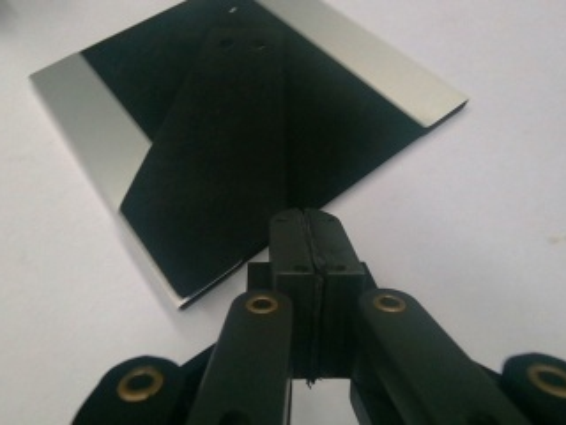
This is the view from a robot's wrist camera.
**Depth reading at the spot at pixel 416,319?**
Around 0.065 meters.

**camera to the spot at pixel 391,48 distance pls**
Around 0.208 meters.

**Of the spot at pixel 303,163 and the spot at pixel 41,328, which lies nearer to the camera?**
The spot at pixel 41,328.

